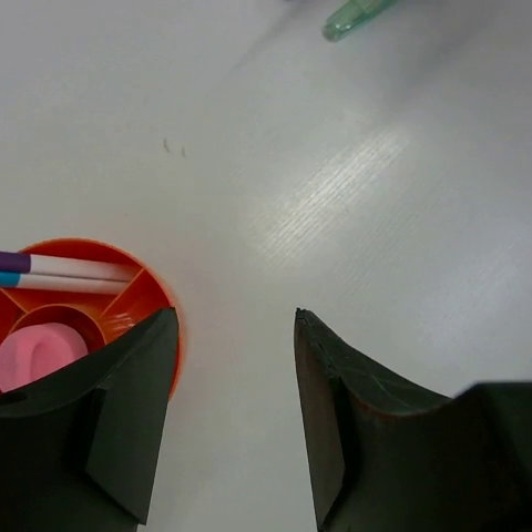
Q: Looking down from my wrist, is the green highlighter off to my left? (yes/no)
A: No.
Q: In the approach direction, what's the distance between the fingertips and the green highlighter? Round it. Reply in plain English.
A: 36 centimeters in the pointing direction.
Q: By how much, and which way, is the pink cap off to the side of the gripper? Round it. Reply in plain English.
A: From here, 10 centimeters left.
Q: How far away does the pink cap sit from the point where this was shot? Round it. Reply in plain English.
A: Looks like 22 centimeters.
